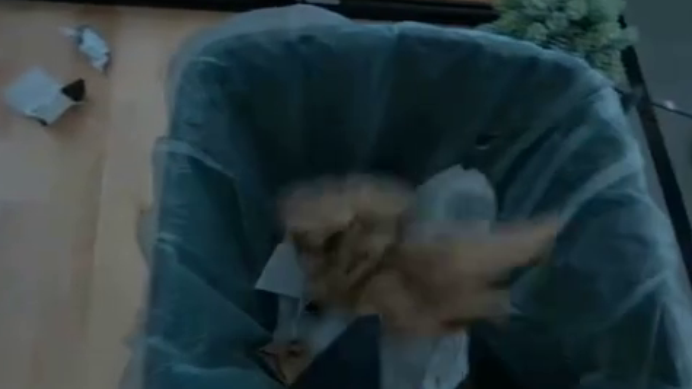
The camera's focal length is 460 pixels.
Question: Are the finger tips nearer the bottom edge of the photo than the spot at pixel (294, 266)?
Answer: Yes.

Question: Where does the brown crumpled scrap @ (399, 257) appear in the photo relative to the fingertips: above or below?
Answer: In the photo, the brown crumpled scrap @ (399, 257) is above the fingertips.

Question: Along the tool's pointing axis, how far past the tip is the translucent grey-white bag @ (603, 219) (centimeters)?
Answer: 8.5 centimeters along the approach axis.

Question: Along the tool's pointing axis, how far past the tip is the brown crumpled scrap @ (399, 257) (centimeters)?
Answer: 10.8 centimeters along the approach axis.

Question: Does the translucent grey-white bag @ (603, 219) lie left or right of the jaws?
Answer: The answer is right.

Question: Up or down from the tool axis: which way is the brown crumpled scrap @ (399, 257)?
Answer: Move down.

